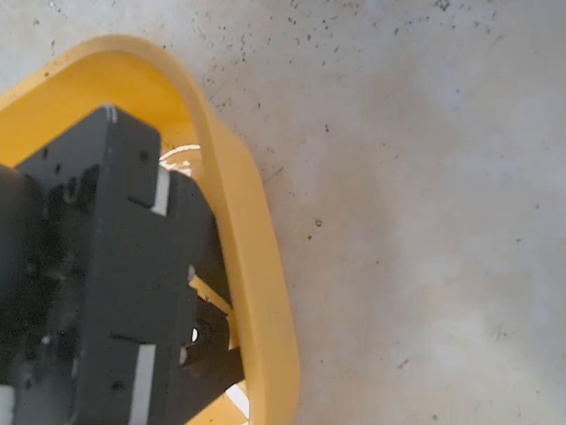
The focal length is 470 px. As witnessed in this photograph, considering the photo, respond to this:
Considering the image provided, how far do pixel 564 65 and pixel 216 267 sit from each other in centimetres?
12.9

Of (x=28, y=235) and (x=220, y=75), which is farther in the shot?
(x=220, y=75)

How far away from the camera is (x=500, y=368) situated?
166 millimetres

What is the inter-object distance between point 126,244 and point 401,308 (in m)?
0.12

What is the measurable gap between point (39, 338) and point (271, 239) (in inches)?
4.10

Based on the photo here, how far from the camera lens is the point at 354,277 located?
7.41 inches

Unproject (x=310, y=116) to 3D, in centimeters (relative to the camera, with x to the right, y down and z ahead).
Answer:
(1.0, -3.5, 20.2)

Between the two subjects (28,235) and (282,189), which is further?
(282,189)

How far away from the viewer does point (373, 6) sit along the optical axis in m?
0.20

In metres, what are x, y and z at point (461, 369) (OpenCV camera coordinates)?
(0.062, 0.053, 0.171)

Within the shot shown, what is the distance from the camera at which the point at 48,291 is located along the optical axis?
0.325ft

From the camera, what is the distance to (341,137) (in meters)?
0.20

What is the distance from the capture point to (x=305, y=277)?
196mm

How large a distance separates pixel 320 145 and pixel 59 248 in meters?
0.12

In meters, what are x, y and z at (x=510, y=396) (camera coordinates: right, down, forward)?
(0.077, 0.059, 0.164)

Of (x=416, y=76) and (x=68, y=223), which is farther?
(x=416, y=76)

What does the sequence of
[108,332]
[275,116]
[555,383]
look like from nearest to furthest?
[108,332], [555,383], [275,116]

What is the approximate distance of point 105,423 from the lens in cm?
8.9

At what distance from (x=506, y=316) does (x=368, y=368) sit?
51 mm

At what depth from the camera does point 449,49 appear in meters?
0.18

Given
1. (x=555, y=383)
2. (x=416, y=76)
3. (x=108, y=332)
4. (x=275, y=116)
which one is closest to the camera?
(x=108, y=332)

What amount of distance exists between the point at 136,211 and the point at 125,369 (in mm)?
32

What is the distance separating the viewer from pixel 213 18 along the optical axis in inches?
8.85
